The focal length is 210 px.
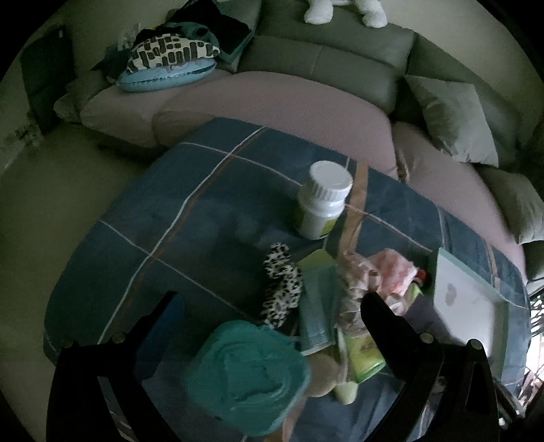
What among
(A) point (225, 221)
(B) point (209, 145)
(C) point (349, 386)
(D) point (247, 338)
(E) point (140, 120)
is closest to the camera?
(D) point (247, 338)

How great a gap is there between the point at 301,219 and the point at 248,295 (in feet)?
0.365

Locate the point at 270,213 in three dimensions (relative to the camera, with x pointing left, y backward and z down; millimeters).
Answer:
(0, -288, -29)

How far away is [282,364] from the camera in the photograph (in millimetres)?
126

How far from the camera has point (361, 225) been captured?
0.963ft

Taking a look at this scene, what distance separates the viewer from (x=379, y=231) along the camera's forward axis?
291 millimetres

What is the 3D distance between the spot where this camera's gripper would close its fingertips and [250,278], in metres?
0.111

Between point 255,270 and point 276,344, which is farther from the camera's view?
point 255,270

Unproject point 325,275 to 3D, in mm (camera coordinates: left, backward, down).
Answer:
(-61, -226, 47)

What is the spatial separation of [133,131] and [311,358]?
2.870 feet

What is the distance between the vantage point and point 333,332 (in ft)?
0.625

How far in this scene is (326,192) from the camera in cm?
20.7

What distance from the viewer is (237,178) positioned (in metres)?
0.313

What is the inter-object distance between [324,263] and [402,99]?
891 millimetres

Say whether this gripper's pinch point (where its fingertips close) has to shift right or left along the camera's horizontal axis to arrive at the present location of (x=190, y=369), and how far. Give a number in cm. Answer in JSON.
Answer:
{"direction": "left", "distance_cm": 5.8}

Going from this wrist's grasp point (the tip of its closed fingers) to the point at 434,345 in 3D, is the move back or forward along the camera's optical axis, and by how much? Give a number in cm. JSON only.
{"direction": "back", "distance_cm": 7.5}

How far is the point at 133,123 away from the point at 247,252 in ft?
2.384

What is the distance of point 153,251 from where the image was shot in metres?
0.237

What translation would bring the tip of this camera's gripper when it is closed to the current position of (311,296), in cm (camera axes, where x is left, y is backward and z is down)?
(-4.4, -8.4, 3.2)

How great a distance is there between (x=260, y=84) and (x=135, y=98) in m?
0.490

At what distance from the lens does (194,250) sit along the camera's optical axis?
0.247 metres

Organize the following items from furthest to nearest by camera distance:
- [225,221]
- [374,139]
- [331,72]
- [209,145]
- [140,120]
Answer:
[331,72]
[140,120]
[374,139]
[209,145]
[225,221]

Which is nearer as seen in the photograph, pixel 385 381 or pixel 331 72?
pixel 385 381

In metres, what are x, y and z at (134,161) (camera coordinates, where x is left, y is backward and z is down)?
(0.675, -0.830, -0.357)

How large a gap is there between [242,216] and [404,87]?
0.928 meters

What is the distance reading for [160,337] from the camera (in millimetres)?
74
